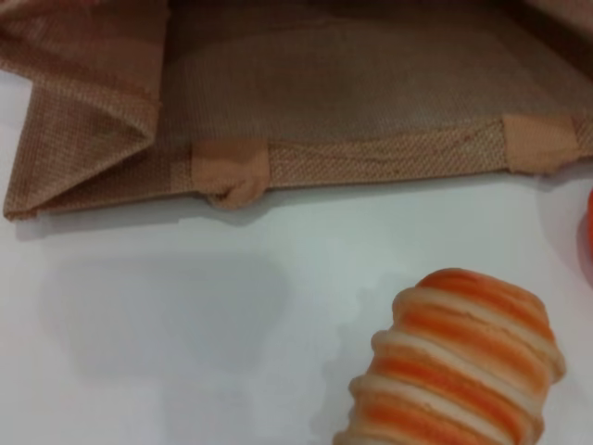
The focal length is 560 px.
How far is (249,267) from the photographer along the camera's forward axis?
24.2 cm

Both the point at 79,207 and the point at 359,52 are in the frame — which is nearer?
the point at 79,207

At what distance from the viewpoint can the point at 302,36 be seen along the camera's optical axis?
1.047 ft

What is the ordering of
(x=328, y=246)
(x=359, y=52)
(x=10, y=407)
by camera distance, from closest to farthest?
(x=10, y=407) → (x=328, y=246) → (x=359, y=52)

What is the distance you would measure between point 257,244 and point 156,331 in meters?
0.057

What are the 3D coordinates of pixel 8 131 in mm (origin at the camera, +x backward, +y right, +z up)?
(-281, -146, 46)

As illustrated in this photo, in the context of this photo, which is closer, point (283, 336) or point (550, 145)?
point (283, 336)

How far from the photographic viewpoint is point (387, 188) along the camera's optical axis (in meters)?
0.273

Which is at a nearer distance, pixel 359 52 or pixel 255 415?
pixel 255 415

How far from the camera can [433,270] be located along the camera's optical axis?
24.6 cm

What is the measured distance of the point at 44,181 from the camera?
0.241 metres

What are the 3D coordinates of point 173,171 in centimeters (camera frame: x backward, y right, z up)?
(-25.3, -5.8, 2.3)

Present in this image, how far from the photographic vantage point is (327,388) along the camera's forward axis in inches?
8.34

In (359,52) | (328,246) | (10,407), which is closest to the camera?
(10,407)

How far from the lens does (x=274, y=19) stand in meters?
0.327

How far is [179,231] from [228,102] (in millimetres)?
74

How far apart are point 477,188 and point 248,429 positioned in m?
0.158

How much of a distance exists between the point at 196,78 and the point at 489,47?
165mm

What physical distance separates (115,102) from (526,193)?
0.637ft

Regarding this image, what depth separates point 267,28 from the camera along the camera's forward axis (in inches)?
12.67

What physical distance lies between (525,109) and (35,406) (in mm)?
258

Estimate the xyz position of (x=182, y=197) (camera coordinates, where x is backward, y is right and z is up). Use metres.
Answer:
(-0.262, -0.056, 0.013)

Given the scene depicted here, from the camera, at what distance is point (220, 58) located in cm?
30.3
